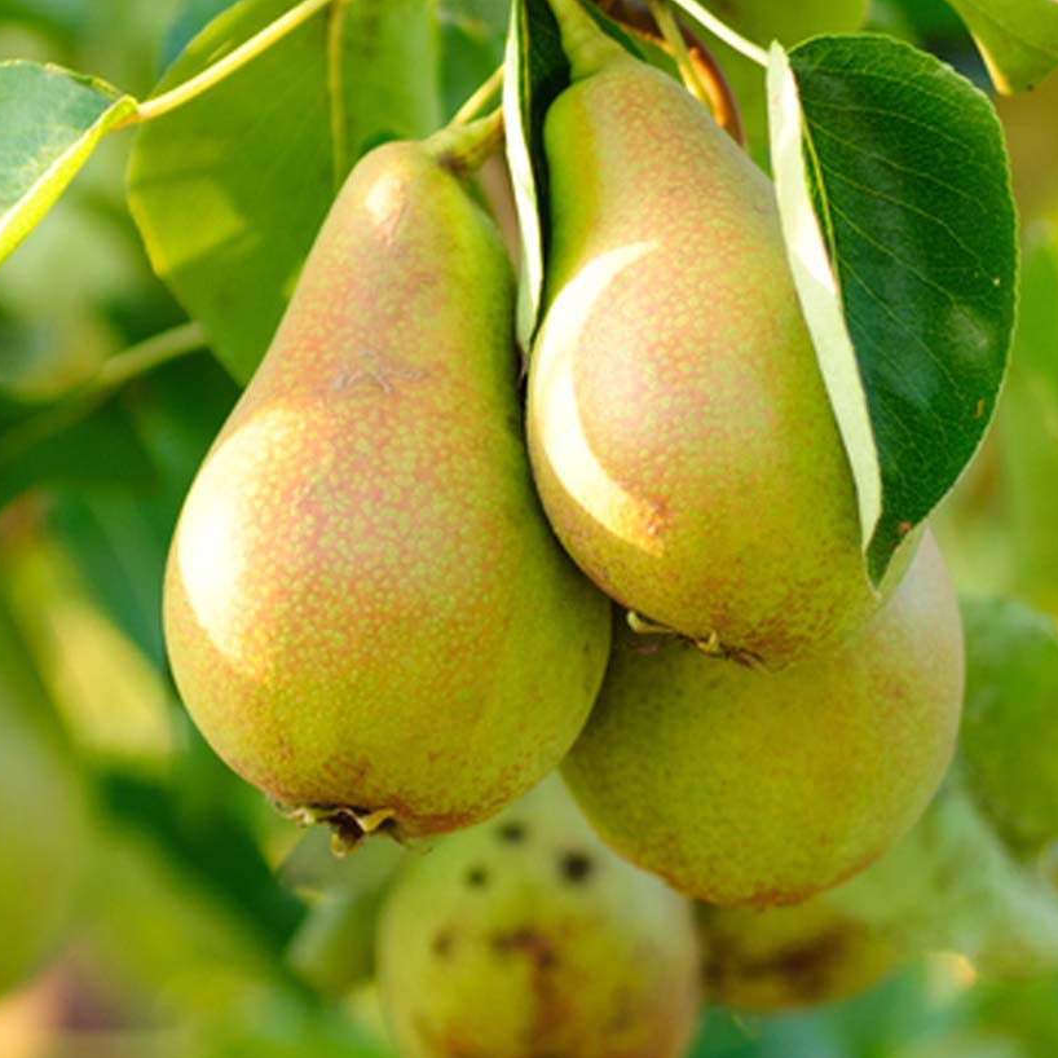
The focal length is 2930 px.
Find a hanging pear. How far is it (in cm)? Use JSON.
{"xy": [682, 370], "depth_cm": 38.1}
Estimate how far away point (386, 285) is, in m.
0.422
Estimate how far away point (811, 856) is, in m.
0.433
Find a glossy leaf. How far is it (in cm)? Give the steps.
Pixel: (898, 264)
Edge pixels: (874, 35), (882, 574)
Size in the image = √((882 − 874)² + (574 − 35)²) = 539 px
Physical size ≈ 7.4 cm
Distance = focal length × physical size ÷ size in the image = 2930 × 7.4 ÷ 539 = 40.2 cm
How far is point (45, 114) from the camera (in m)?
0.424
